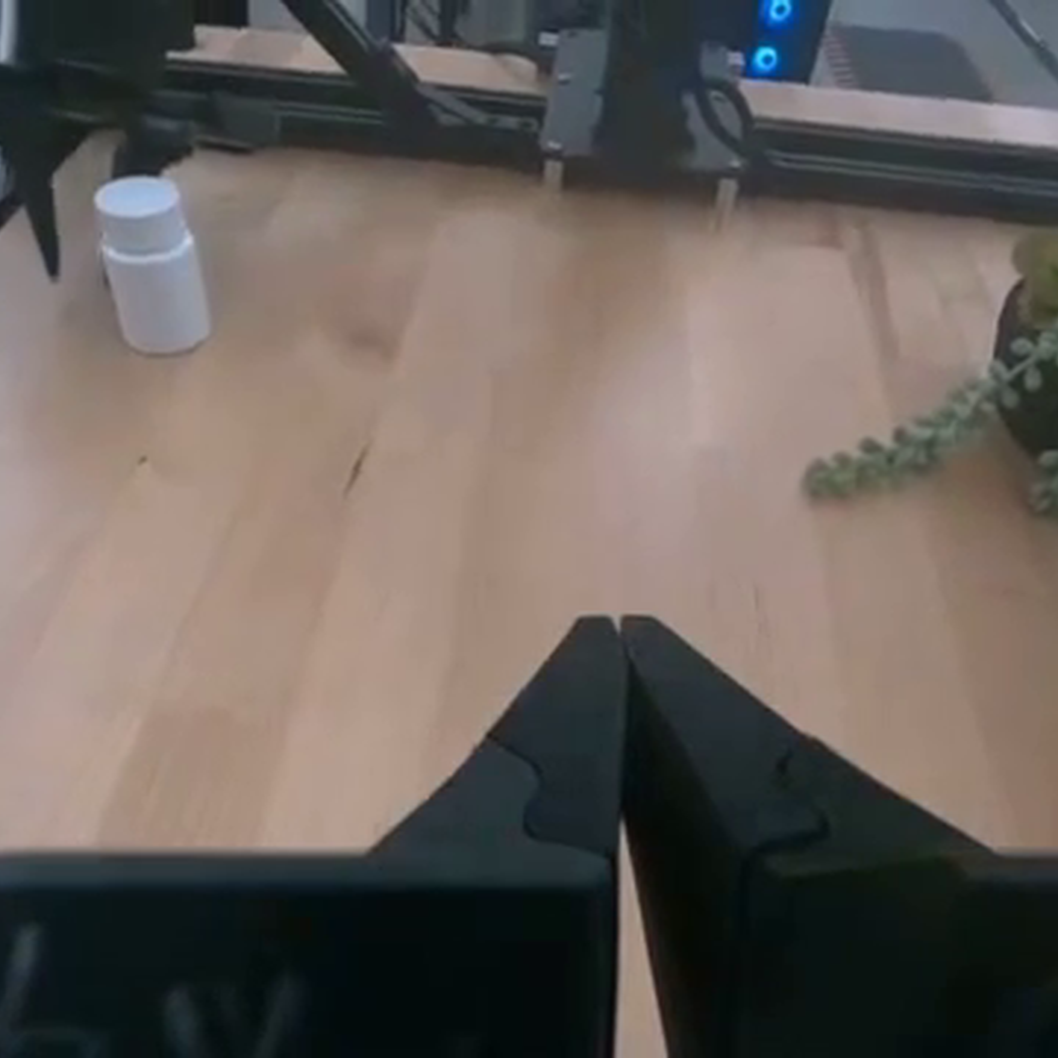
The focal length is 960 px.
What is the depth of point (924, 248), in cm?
56.4
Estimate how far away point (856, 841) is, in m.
0.060
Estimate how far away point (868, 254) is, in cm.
55.5
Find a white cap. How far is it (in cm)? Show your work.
Pixel: (142, 204)
Edges: (101, 223), (179, 207)
Apparent size = √((179 - 101)² + (223 - 207)²) = 80 px
Physical size ≈ 3.3 cm
Depth = focal length · physical size / apparent size = 960 · 3.3 / 80 = 39.6 cm
